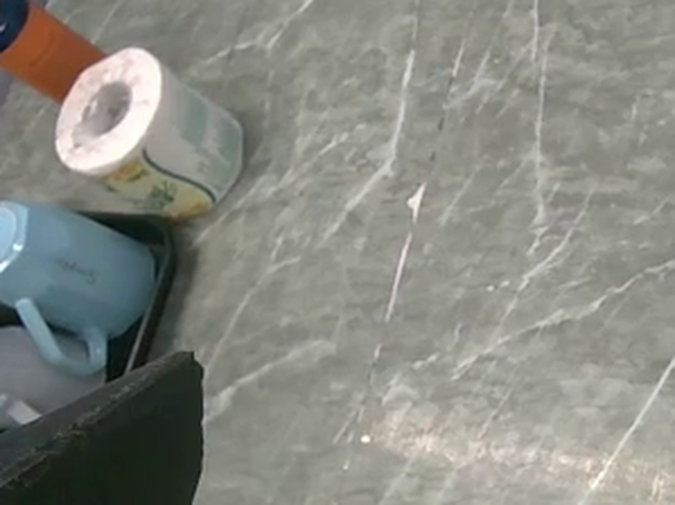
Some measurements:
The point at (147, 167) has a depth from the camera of 65.0 centimeters.
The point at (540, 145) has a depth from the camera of 56.2 centimeters.
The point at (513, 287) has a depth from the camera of 53.5 centimeters.
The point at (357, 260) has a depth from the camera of 61.0 centimeters.
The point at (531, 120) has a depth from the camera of 57.2 centimeters.
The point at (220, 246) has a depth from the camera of 68.8 centimeters.
